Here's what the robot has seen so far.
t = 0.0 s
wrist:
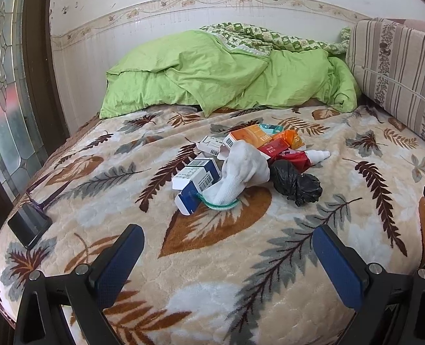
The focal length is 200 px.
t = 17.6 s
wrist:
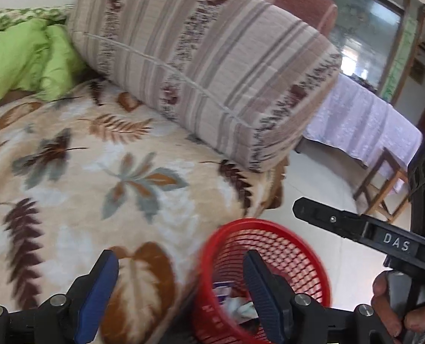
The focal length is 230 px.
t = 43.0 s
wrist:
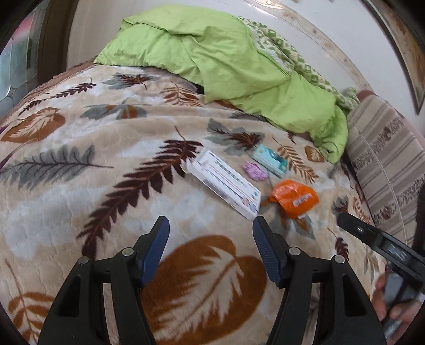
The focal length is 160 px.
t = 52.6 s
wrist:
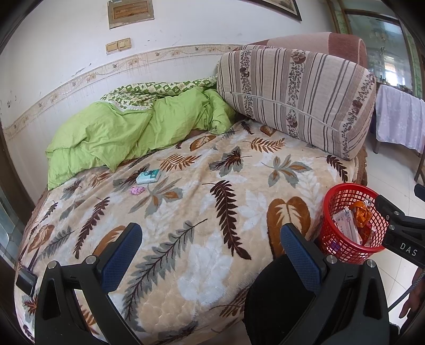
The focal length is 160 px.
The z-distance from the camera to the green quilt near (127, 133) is 66 centimetres.
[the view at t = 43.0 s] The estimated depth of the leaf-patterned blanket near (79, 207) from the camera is 13 centimetres.
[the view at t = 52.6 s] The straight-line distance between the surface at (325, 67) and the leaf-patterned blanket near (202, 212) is 57 centimetres.
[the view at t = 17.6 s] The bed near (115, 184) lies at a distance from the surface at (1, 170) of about 21 centimetres.
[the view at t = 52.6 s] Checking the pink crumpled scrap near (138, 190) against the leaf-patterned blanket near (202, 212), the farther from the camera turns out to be the pink crumpled scrap.
